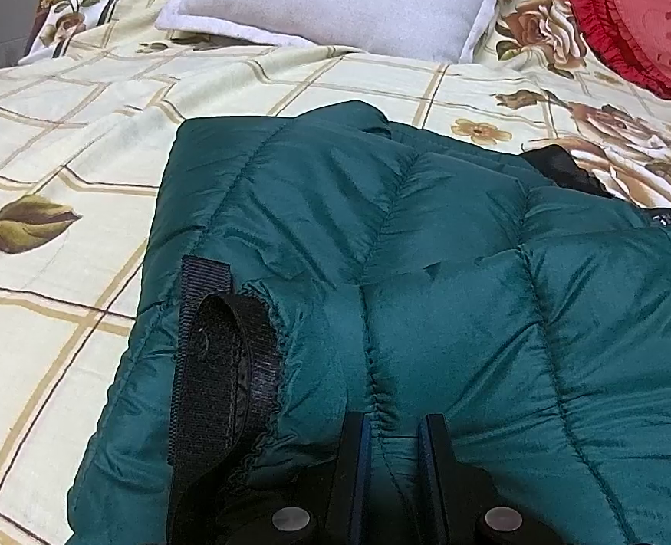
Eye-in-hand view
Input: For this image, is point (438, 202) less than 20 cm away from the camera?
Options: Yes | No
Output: Yes
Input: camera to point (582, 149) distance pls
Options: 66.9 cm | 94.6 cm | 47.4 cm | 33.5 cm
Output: 33.5 cm
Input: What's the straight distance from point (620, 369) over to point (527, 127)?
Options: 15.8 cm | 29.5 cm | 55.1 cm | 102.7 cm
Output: 29.5 cm
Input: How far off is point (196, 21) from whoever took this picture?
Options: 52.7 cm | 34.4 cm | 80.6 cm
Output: 52.7 cm
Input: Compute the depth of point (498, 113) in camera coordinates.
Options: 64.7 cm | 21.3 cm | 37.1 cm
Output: 37.1 cm
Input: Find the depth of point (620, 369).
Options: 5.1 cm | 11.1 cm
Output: 11.1 cm
